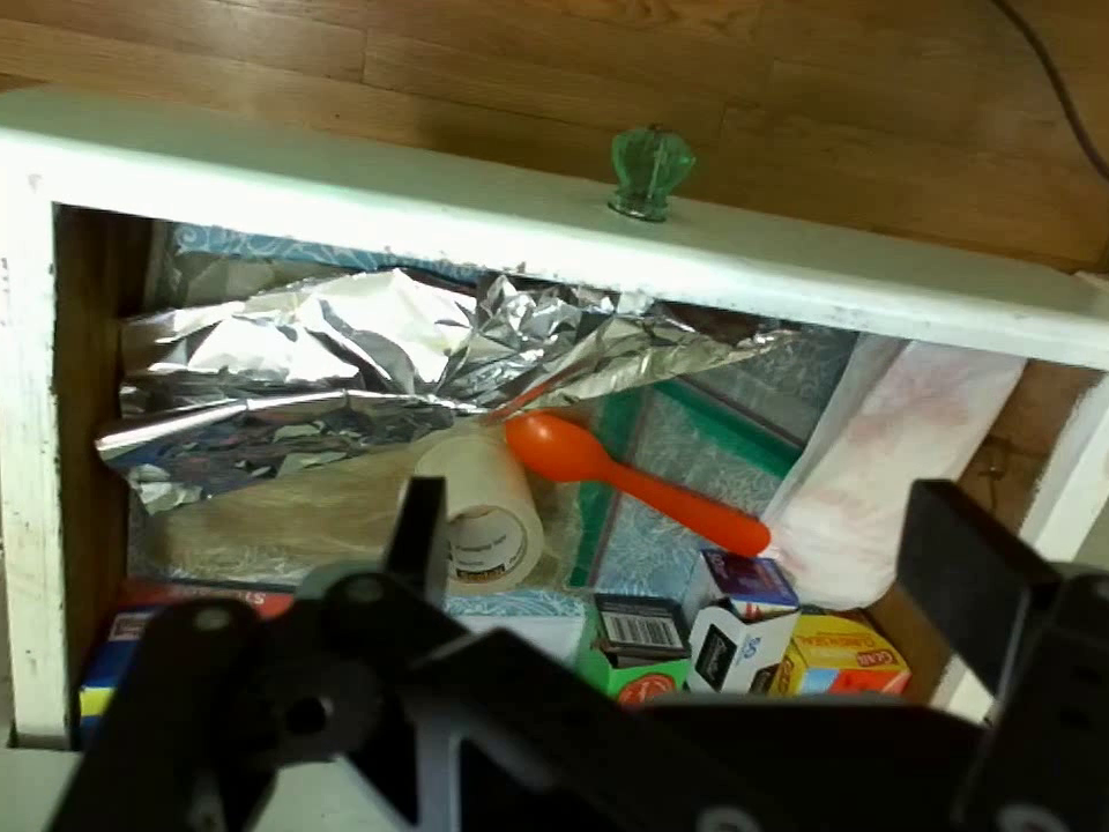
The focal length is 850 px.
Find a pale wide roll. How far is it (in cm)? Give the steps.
Location: (488, 495)
Edge pixels: (460, 436), (504, 588)
Span in pixels = √((504 - 460)² + (588 - 436)²) = 158 px
Physical span ≈ 7.3 cm
Depth = focal length × physical span / span in pixels = 850 × 7.3 / 158 = 39.3 cm
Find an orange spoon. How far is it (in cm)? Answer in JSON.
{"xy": [555, 446], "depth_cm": 40.2}
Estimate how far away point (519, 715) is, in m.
0.09
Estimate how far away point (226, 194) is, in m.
0.27
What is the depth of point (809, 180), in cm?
107.9
